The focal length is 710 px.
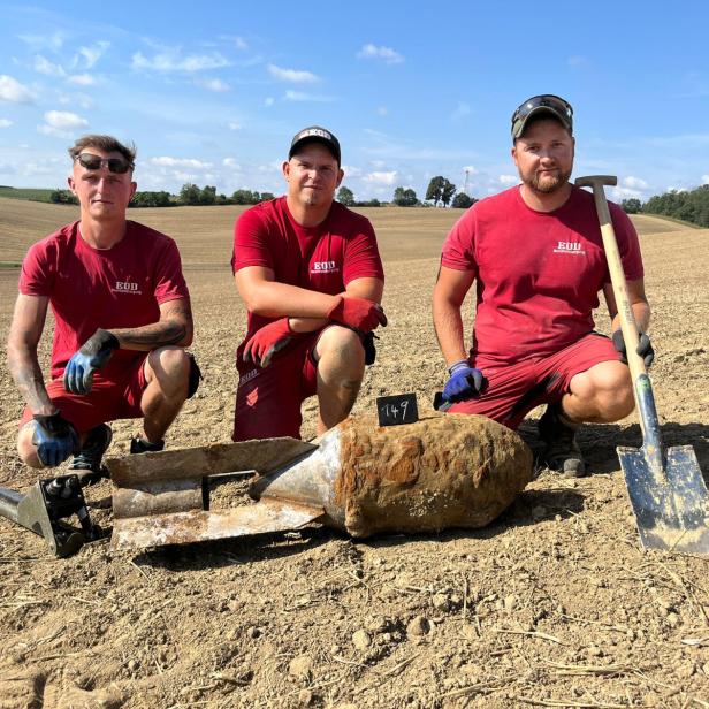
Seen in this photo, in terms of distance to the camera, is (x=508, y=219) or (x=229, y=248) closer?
(x=508, y=219)

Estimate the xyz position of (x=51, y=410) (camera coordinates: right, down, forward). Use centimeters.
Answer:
(-147, 27, 344)

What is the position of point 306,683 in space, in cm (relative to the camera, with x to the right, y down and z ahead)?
(-14, 98, 211)

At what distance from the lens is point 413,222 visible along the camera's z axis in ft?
156

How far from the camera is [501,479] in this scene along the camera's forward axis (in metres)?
3.01

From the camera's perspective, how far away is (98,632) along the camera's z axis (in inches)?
95.2

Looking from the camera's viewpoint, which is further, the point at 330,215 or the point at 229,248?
the point at 229,248

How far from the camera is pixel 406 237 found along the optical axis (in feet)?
132

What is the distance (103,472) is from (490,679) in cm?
272

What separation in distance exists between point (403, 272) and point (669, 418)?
1683 centimetres

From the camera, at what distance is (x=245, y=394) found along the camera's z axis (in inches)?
158

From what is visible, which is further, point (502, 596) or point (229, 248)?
point (229, 248)

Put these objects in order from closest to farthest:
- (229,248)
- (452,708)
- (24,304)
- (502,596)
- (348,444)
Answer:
(452,708) < (502,596) < (348,444) < (24,304) < (229,248)

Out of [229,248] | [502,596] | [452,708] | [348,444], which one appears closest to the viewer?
[452,708]

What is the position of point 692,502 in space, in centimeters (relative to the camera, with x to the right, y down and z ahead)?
(137, 60, 287)

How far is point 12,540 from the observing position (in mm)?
3227

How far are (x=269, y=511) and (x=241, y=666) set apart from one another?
0.84 m

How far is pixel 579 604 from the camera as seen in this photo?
7.95 feet

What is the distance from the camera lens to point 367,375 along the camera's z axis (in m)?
5.96

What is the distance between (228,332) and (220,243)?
27093mm

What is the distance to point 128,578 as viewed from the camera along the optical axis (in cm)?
277

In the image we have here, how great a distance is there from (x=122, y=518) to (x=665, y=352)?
15.9 ft

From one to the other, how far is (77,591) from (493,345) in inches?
91.7
